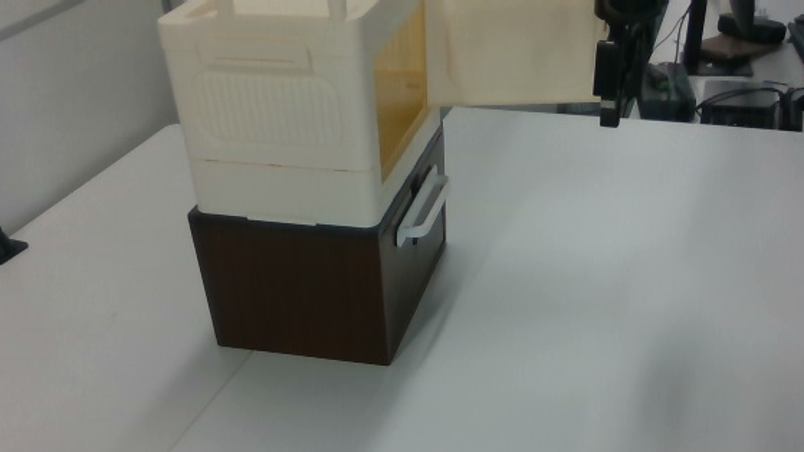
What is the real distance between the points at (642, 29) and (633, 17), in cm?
6.3
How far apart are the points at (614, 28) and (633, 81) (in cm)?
12.1
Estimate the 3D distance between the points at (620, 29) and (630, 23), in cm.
1.2
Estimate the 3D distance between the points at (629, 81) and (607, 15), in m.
0.130
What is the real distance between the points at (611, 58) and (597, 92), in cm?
4.1
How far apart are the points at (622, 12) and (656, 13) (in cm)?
4.0
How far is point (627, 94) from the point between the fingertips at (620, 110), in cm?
4.4
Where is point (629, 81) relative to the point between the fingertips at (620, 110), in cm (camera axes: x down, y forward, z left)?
-4.1, 1.9, -1.5
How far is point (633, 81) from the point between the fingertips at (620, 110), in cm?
4.8
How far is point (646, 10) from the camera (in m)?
0.953
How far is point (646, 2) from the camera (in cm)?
94.8
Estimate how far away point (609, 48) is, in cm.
95.5
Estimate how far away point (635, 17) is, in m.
0.957
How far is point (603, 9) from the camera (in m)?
0.970
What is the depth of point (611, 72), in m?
0.965
